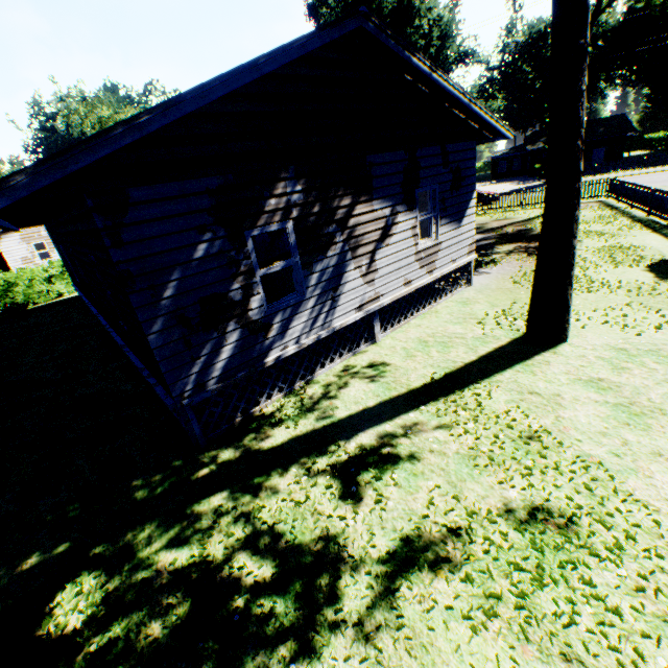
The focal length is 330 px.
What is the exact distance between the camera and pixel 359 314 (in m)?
8.16

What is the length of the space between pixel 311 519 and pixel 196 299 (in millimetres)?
3865

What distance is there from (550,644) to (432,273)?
8.43 meters

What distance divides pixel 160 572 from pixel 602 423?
6.72 metres

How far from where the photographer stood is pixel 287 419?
666 centimetres

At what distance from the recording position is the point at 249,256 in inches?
240

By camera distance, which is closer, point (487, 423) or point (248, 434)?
point (487, 423)

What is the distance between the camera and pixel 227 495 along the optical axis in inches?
204

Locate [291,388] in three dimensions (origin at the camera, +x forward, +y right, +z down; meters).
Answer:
(7.49, -0.95, 1.23)

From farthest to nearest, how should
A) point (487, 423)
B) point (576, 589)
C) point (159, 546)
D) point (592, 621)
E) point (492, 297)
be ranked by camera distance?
point (492, 297) → point (487, 423) → point (159, 546) → point (576, 589) → point (592, 621)

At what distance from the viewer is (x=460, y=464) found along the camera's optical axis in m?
4.98

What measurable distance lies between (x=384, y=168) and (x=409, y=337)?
422 centimetres

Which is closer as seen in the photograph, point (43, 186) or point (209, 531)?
point (43, 186)

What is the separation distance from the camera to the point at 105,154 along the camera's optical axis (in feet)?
13.3

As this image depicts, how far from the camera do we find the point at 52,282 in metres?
22.3

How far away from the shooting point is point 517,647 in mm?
3062

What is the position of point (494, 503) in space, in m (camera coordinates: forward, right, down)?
(4.35, 2.09, 2.21)

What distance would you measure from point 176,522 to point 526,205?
92.4 feet

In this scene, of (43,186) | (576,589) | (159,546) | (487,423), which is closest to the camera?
(576,589)

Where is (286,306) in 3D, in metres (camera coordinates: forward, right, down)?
(6.85, -0.97, -0.57)

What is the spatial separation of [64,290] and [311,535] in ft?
85.5

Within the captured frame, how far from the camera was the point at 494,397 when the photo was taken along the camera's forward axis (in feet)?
20.5

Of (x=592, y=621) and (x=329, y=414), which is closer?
(x=592, y=621)
